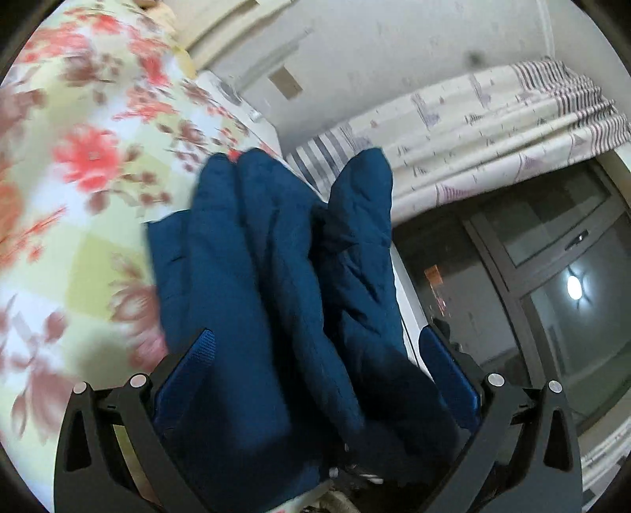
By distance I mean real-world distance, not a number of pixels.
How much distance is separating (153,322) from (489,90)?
1.52 meters

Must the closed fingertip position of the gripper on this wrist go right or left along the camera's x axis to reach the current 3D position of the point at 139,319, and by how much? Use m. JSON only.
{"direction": "left", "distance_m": 0.120}

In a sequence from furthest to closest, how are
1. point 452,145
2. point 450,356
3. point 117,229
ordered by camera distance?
point 452,145 > point 117,229 > point 450,356

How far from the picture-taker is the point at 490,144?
0.69 metres

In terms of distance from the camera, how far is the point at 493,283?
0.97 m

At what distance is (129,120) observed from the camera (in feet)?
0.56

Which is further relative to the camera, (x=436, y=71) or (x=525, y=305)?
(x=436, y=71)

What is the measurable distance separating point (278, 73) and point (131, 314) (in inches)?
46.66

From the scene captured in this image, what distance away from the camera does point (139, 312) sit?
132 mm

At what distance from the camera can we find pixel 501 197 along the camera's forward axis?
1009mm

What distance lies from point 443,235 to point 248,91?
49.22 inches

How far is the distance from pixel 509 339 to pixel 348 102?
147.2 cm

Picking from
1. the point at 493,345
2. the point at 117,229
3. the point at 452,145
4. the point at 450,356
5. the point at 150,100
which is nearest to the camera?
the point at 450,356

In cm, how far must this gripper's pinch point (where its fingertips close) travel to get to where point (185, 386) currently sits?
7.6

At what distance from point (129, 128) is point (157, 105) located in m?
0.08

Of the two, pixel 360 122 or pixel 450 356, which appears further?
pixel 360 122

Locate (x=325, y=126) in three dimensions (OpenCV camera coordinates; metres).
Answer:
(0.045, -0.748, 1.210)

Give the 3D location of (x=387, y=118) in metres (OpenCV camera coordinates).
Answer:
(0.316, -0.645, 0.941)

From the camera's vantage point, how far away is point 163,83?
236 millimetres

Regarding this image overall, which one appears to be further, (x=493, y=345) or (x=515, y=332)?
(x=493, y=345)

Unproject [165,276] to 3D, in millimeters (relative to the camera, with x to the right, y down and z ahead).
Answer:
(-110, 11, 153)

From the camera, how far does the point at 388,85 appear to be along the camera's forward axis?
3.367 feet

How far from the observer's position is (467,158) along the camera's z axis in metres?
0.69

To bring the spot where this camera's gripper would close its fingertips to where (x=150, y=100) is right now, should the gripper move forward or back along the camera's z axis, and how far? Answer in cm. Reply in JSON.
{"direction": "forward", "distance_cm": 7.4}

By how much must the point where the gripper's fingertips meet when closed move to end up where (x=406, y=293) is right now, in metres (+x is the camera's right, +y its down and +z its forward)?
(0.300, 0.074, 0.653)

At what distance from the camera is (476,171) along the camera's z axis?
0.68m

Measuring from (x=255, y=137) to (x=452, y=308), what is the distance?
1225 mm
